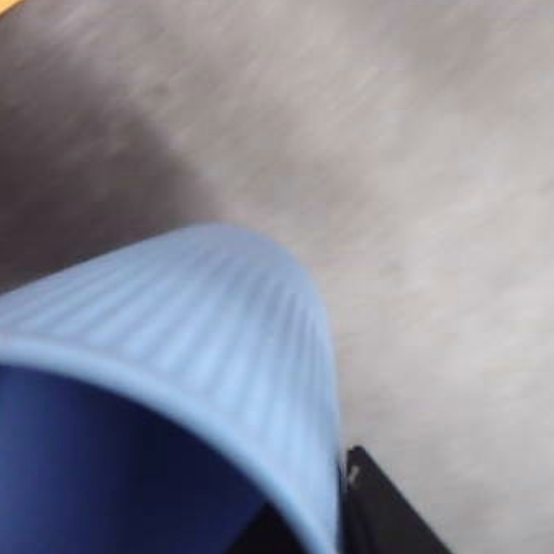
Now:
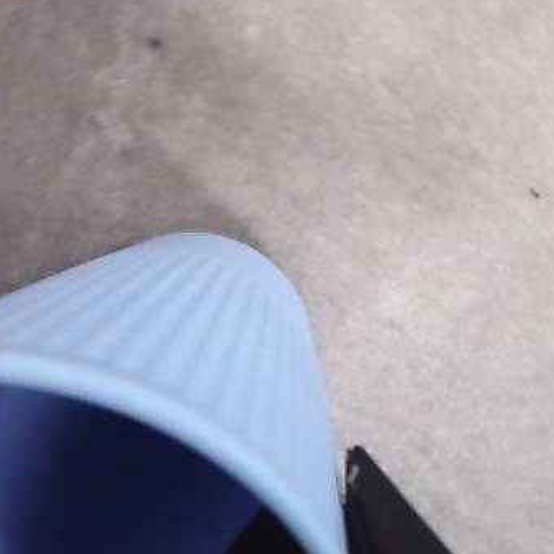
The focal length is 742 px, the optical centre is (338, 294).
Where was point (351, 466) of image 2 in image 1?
on the gripper
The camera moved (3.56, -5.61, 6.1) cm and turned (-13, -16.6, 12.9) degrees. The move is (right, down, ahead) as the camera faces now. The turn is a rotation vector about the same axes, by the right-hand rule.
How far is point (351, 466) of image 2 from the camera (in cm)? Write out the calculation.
Same point in image 1: it moves with the camera, so can't triangulate
Depth ≈ 11.4 cm
